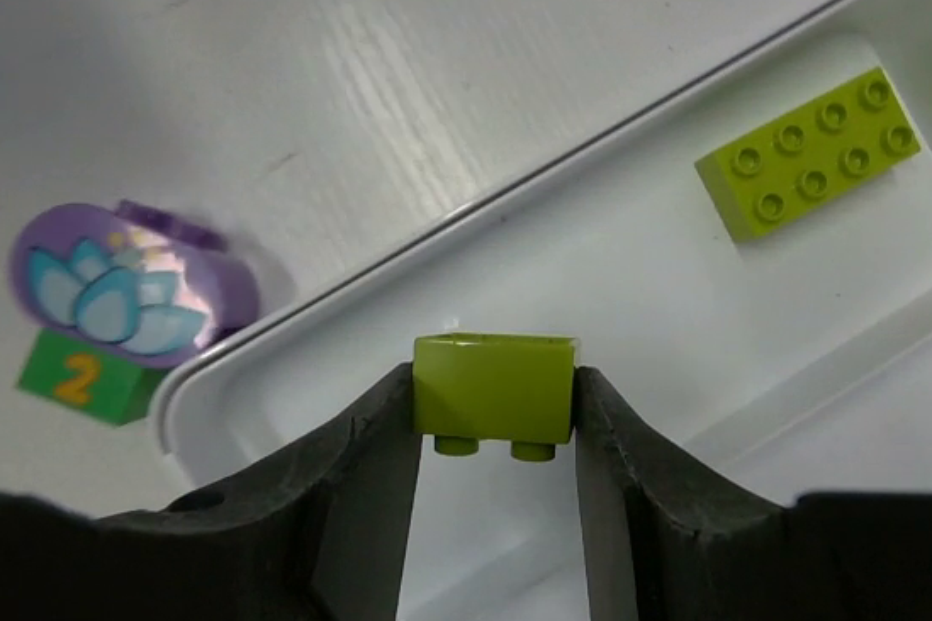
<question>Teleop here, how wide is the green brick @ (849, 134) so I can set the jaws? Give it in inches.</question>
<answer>around 1.2 inches</answer>
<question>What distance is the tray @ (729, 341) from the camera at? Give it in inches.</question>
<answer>around 9.1 inches</answer>
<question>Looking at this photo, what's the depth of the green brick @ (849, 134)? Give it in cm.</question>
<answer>around 21.5 centimeters</answer>
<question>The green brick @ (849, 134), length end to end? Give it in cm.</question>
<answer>around 6.7 centimeters</answer>
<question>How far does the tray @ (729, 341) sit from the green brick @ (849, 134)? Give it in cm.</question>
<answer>around 7.8 centimeters</answer>
